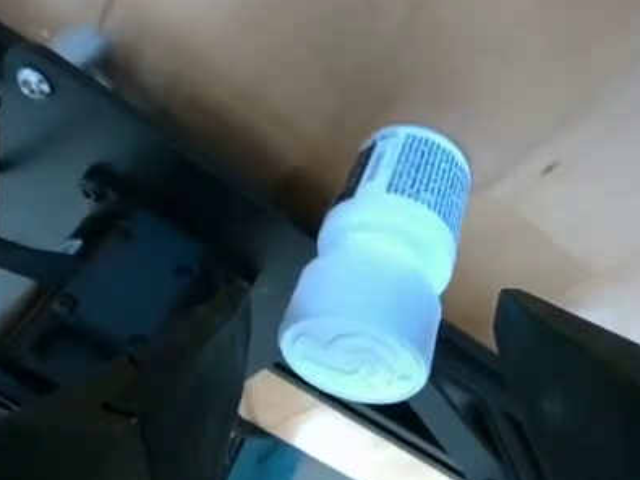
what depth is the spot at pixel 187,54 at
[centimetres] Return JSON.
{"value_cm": 17.5}
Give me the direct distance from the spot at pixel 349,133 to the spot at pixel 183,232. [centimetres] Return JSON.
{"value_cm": 6.2}
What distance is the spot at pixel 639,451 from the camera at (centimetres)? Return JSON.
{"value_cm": 6.4}
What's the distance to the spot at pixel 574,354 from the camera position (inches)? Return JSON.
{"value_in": 3.1}
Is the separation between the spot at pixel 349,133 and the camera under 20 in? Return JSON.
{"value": true}
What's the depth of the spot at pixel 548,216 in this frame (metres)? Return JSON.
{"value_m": 0.165}
